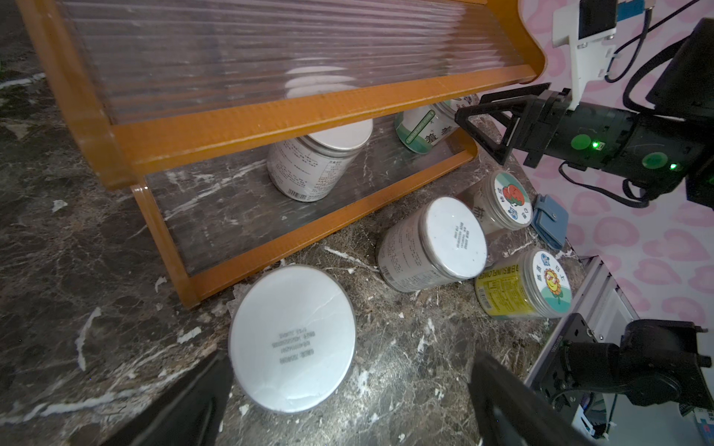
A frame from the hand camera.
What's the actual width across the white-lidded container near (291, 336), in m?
0.082 m
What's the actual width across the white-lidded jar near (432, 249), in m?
0.079 m
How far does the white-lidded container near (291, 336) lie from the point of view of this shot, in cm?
16.2 cm
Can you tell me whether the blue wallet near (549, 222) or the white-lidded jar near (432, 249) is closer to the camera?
the white-lidded jar
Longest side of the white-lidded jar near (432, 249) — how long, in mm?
122 mm
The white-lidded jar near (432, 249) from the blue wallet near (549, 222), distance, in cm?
42.9 cm
